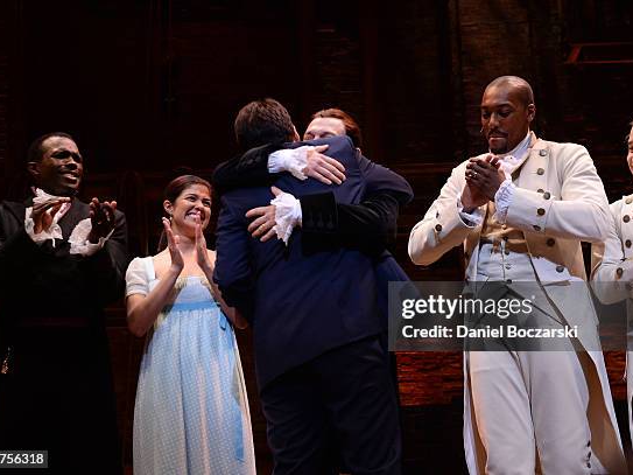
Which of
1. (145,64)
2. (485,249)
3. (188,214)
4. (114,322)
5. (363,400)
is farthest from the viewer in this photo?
(145,64)

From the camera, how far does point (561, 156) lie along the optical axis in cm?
741

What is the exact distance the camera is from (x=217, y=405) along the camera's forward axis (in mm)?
8096

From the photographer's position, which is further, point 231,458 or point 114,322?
point 114,322

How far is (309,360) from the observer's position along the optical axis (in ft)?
20.0

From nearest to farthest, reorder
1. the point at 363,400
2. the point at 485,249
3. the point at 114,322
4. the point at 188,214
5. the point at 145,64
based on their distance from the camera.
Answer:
the point at 363,400 < the point at 485,249 < the point at 188,214 < the point at 114,322 < the point at 145,64

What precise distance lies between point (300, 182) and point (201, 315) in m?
2.14

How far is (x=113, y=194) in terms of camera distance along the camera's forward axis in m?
15.5

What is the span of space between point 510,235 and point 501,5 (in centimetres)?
1089

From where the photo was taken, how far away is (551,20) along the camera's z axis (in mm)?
17725

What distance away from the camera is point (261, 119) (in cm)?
666

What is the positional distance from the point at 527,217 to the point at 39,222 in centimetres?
213

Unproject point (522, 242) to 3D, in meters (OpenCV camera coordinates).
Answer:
(0.80, 0.02, 7.16)

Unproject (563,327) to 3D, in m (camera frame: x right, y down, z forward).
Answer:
(0.93, 0.34, 6.93)

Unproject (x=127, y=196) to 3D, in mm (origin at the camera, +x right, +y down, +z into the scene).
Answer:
(-1578, -341, 15452)

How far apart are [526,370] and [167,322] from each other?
2.14m

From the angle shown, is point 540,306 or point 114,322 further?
point 114,322

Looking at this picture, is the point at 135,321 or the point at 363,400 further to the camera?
the point at 135,321

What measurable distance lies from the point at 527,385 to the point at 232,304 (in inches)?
44.9

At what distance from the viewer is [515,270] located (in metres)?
7.08

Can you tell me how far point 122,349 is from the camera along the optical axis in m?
15.9

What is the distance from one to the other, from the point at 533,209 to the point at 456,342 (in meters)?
1.09

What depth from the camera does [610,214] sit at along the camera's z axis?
7.22 m
